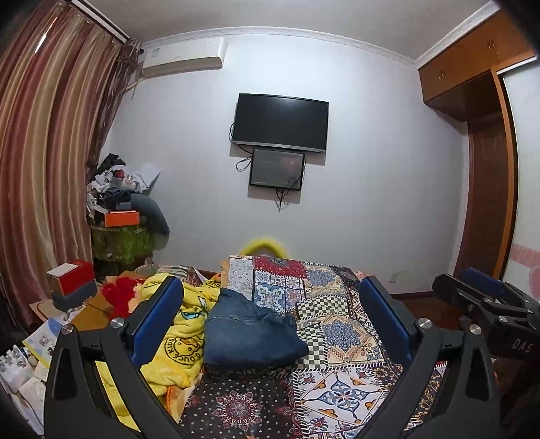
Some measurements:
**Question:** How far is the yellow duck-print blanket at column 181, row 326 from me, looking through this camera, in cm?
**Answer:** About 48.5 cm

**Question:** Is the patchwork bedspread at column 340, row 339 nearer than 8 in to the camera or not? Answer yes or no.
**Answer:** No

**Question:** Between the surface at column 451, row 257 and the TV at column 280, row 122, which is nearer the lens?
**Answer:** The TV at column 280, row 122

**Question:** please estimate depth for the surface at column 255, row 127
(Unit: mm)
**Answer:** About 1458 mm

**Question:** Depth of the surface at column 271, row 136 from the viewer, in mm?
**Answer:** About 1466 mm

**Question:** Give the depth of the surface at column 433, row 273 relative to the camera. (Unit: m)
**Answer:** About 1.717 m

